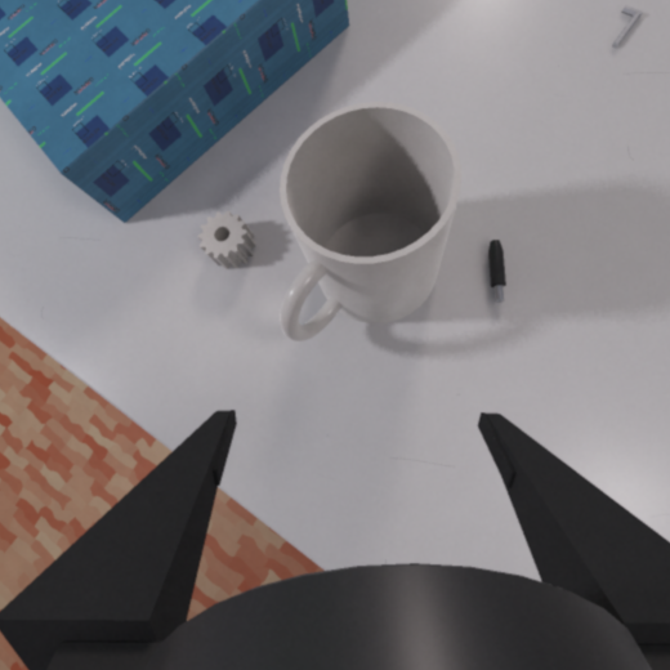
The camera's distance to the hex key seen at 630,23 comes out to 0.30m.
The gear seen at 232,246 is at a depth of 0.28m.
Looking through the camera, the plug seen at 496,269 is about 0.26m away.
